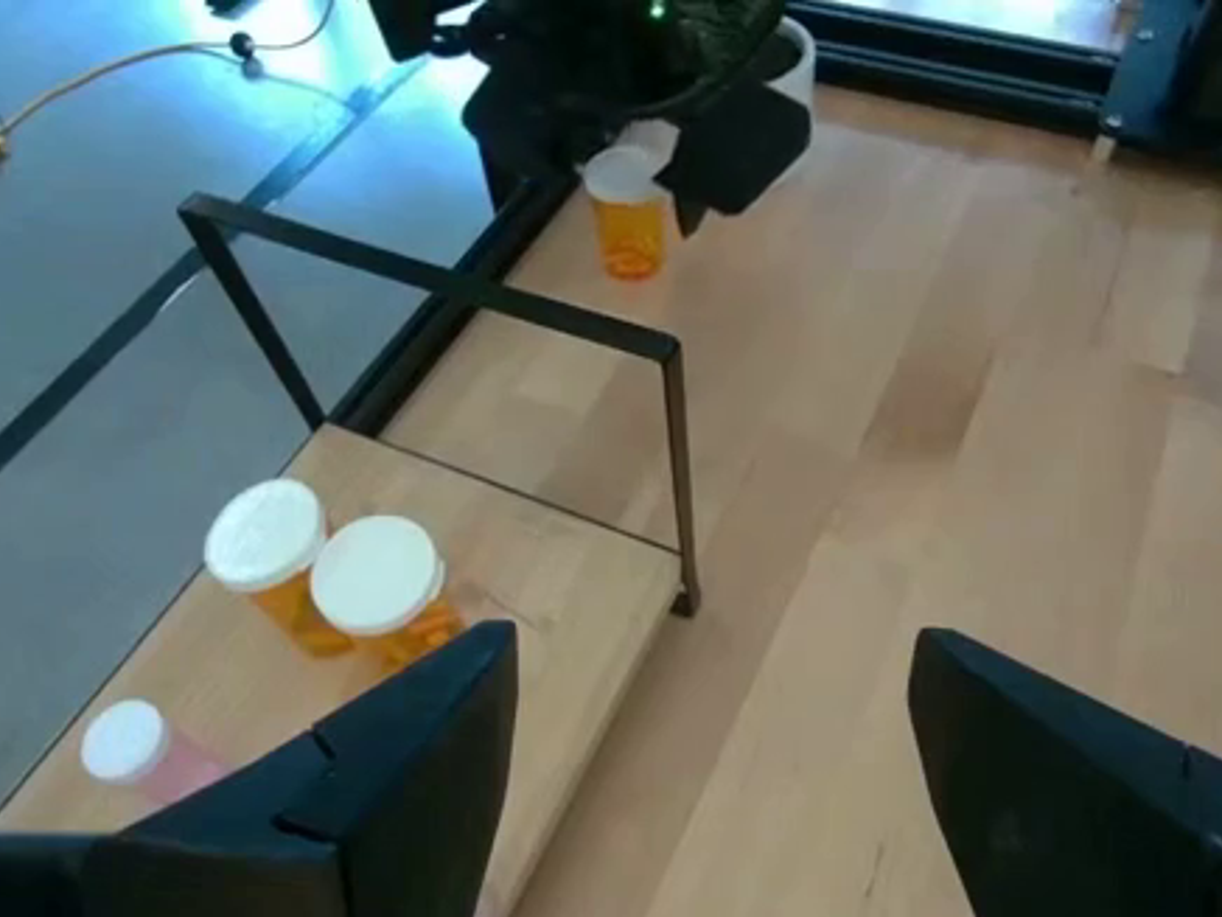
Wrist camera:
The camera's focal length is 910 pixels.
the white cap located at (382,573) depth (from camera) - 0.32 meters
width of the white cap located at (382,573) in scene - 0.05 meters
